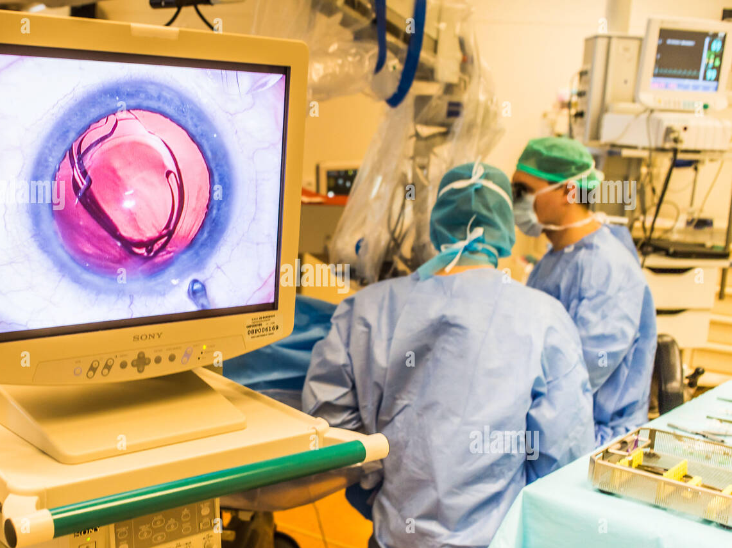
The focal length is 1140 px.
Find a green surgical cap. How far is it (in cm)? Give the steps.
Pixel: (474, 207)
Edges: (437, 199), (514, 222)
Apparent size = √((514 - 437)² + (222 - 199)²) = 80 px
Physical size ≈ 19.4 cm
Depth = focal length · physical size / apparent size = 1140 · 19.4 / 80 = 276.4 cm
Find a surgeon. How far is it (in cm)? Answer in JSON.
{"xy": [456, 380], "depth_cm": 253.8}
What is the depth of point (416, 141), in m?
3.08
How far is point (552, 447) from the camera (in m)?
2.55
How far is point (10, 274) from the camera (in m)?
1.76
